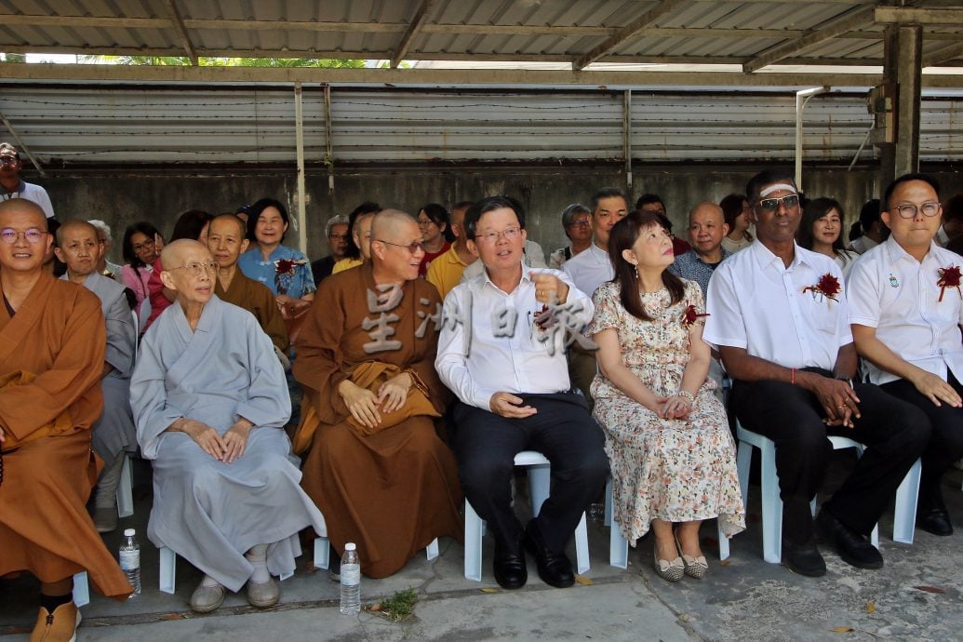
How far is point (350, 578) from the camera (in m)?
3.396
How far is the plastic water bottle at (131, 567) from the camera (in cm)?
349.8
